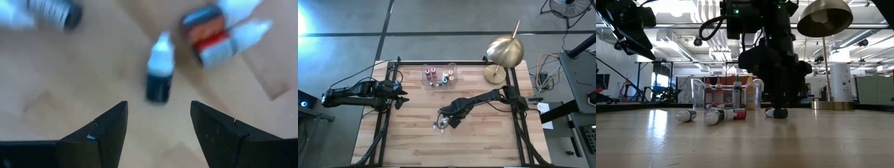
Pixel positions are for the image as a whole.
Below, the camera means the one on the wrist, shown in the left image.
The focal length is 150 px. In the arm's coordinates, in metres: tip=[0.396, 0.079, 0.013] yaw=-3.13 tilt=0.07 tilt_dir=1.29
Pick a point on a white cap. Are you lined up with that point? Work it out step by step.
White cap: pixel (161, 59)
Going straight down, the gripper lands at: (162, 104)
Error right in the image ~ -0.002 m
Error up in the image ~ 0.035 m
Image right, in the arm's axes = (cos(yaw), sin(yaw)) = (cos(-3.13), sin(-3.13)) = (-1.000, -0.012)
Image up, in the arm's axes = (-sin(yaw), cos(yaw)) = (0.012, -1.000)
Move = error right * image right + error up * image up = -0.002 * (-1.000, -0.012) + 0.035 * (0.012, -1.000) = (0.002, -0.035) m
New position = tip + move = (0.396, 0.079) + (0.002, -0.035) = (0.398, 0.044) m
Distance to move = sqrt(0.002**2 + (-0.035)**2) = 0.035 m
Lined up (within 0.02 m)? 0.035 >= 0.02, so no
